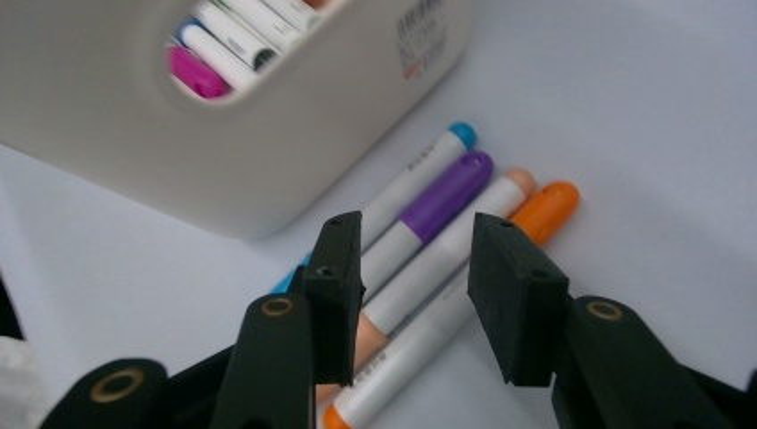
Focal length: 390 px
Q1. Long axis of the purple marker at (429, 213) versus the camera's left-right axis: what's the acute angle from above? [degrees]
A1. 43

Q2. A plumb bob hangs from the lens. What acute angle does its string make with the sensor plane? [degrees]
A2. 66

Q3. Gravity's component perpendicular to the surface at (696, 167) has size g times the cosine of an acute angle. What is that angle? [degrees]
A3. 0

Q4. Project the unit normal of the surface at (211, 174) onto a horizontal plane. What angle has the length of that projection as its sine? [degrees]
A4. 86

